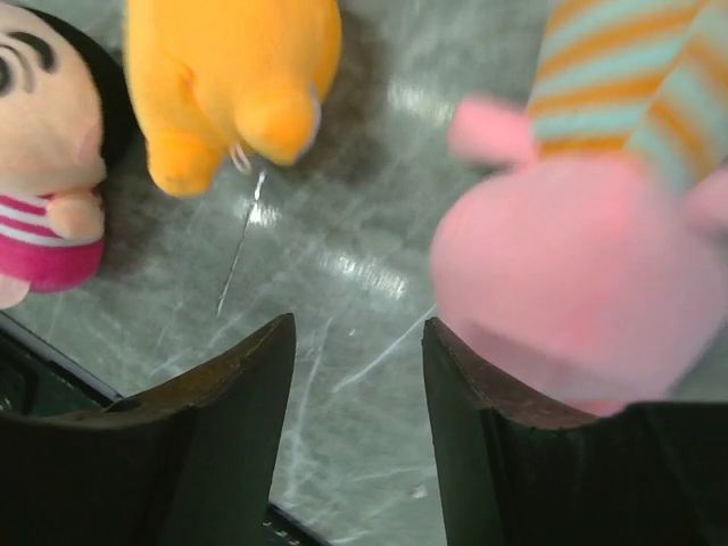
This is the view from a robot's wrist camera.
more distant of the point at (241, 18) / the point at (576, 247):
the point at (241, 18)
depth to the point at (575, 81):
16.4 centimeters
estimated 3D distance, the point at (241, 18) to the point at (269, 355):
14.8 centimeters
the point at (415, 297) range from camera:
26.0 centimeters
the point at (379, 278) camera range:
26.6 centimeters
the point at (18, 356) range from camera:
37.5 centimeters
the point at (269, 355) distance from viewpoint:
11.5 centimeters
